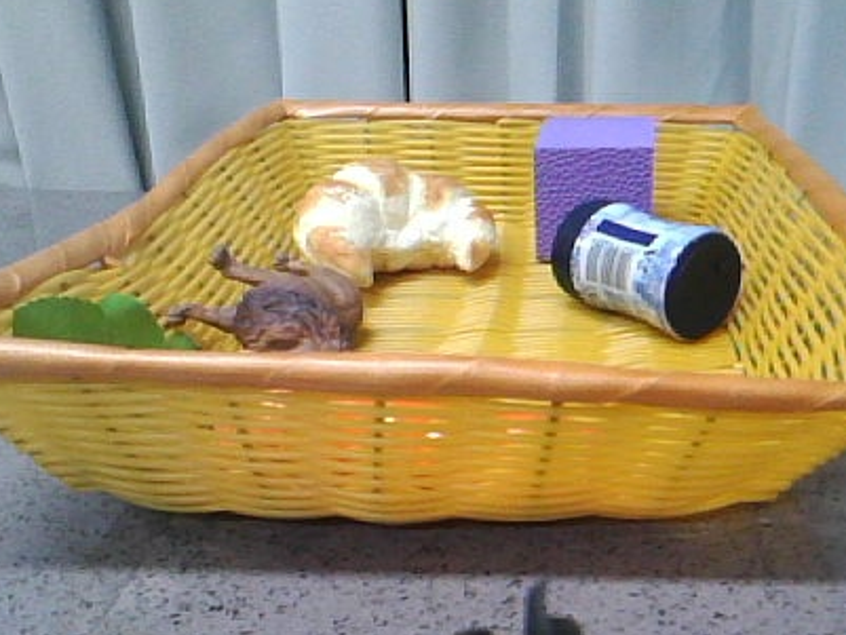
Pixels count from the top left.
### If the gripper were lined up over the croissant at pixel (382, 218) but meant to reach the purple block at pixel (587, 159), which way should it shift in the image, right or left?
Right

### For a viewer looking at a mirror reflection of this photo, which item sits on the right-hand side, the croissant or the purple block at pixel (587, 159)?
The croissant

